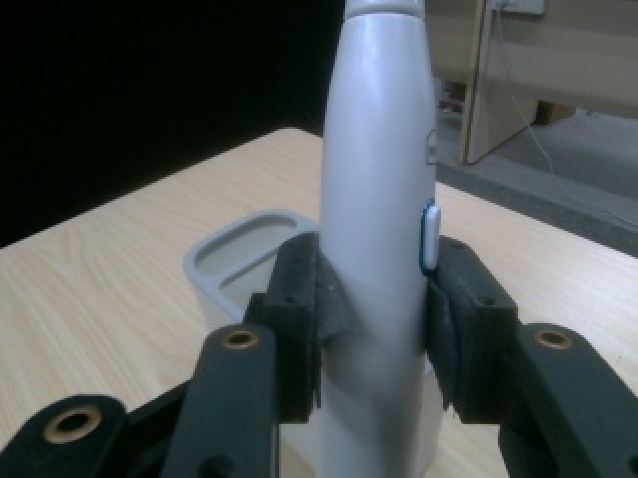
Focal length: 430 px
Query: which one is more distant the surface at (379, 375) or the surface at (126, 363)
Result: the surface at (126, 363)
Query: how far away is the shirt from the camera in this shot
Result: no shirt in this image
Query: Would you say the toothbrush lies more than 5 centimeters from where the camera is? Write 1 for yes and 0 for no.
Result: 1
